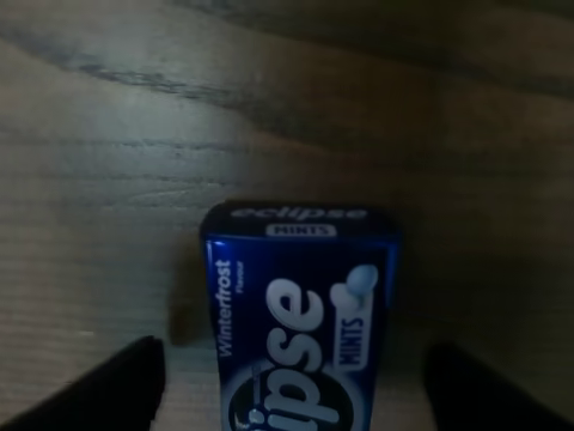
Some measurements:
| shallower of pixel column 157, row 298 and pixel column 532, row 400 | pixel column 532, row 400 |
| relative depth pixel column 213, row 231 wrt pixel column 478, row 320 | -2.5 centimetres |
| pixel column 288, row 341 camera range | 7.8 centimetres |
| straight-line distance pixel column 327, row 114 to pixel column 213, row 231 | 3.6 centimetres |
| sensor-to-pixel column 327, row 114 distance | 8.6 centimetres |
